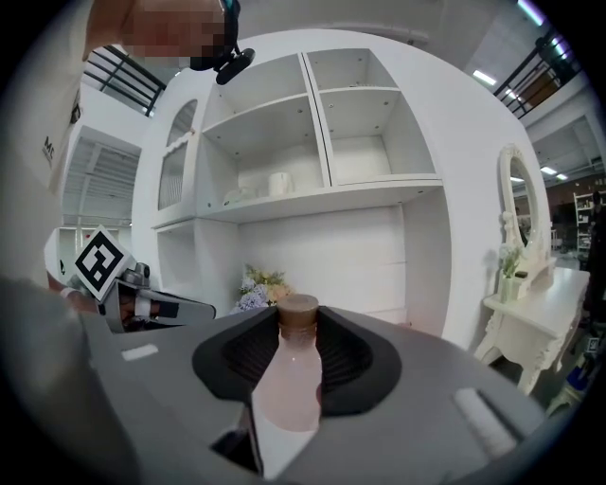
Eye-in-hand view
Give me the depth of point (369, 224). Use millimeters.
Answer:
547 millimeters.
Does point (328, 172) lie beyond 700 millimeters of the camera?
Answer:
No.
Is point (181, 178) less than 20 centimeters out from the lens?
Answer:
No.
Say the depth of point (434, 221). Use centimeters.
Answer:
32.9 centimeters.
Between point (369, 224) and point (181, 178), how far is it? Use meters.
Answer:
0.756 meters.
